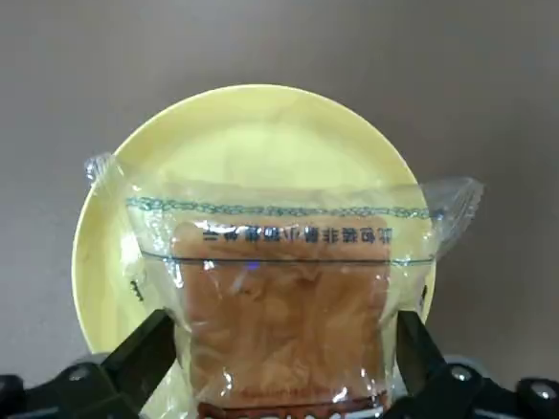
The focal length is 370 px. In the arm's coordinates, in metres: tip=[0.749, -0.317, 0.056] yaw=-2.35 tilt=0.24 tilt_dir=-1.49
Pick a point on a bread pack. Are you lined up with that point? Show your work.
Bread pack: pixel (283, 275)
Spot straight below the gripper: (288, 315)
Error right in the image ~ -0.003 m
Error up in the image ~ 0.021 m
Image right, in the arm's axes = (cos(yaw), sin(yaw)) = (cos(-2.35), sin(-2.35)) = (-0.703, -0.711)
Image up, in the arm's axes = (-sin(yaw), cos(yaw)) = (0.711, -0.703)
Move = error right * image right + error up * image up = -0.003 * (-0.703, -0.711) + 0.021 * (0.711, -0.703) = (0.017, -0.013) m
Target = tip + move = (0.749, -0.317) + (0.017, -0.013) = (0.766, -0.330) m
Distance to move = sqrt(0.017**2 + (-0.013)**2) = 0.021 m
Lined up (within 0.02 m)? 0.021 >= 0.02, so no
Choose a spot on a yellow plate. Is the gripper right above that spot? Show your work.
Yellow plate: pixel (249, 132)
Spot straight below the gripper: (288, 315)
Error right in the image ~ -0.017 m
Error up in the image ~ 0.087 m
Image right, in the arm's axes = (cos(yaw), sin(yaw)) = (cos(-2.35), sin(-2.35)) = (-0.703, -0.711)
Image up, in the arm's axes = (-sin(yaw), cos(yaw)) = (0.711, -0.703)
Move = error right * image right + error up * image up = -0.017 * (-0.703, -0.711) + 0.087 * (0.711, -0.703) = (0.074, -0.049) m
Target = tip + move = (0.749, -0.317) + (0.074, -0.049) = (0.823, -0.366) m
Distance to move = sqrt(0.074**2 + (-0.049)**2) = 0.089 m
Lined up (within 0.02 m)? 0.089 >= 0.02, so no
